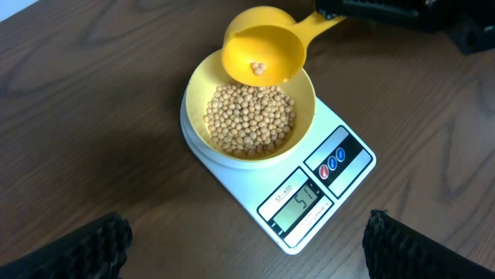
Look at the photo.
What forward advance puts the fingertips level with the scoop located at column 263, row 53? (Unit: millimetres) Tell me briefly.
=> About 148 millimetres.
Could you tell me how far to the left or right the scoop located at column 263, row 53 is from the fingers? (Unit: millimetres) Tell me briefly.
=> 11 millimetres right, roughly.
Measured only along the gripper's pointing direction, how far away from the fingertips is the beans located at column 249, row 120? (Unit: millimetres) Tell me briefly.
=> Around 182 millimetres forward.
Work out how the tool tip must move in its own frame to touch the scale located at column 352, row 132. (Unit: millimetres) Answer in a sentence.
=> It's 122 millimetres right, 51 millimetres down and 202 millimetres forward in the gripper's frame.
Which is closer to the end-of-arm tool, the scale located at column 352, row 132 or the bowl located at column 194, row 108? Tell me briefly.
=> closer: the bowl
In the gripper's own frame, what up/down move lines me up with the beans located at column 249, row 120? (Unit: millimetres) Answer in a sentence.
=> The up/down move of the end effector in its own frame that lines it up with the beans located at column 249, row 120 is 28 millimetres down.
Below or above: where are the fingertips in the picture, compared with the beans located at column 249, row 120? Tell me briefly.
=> The fingertips appear below the beans located at column 249, row 120 in the picture.
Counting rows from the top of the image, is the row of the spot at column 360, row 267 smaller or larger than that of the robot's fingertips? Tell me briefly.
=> The row number is larger for the spot at column 360, row 267.
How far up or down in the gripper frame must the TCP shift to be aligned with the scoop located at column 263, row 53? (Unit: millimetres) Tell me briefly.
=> Looks like 46 millimetres up.
